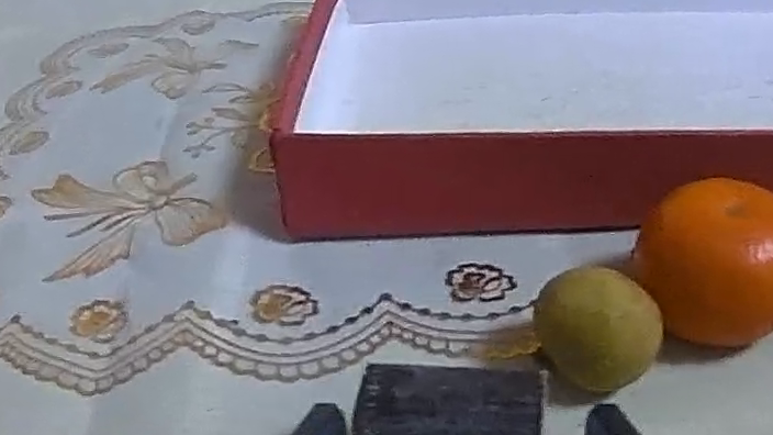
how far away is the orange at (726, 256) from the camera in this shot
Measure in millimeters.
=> 177 mm
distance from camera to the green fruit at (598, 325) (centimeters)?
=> 17.0 cm
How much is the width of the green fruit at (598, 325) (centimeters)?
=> 2.5 cm
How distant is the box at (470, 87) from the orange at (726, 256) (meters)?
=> 0.159 m
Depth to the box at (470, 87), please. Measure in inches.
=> 12.3 in
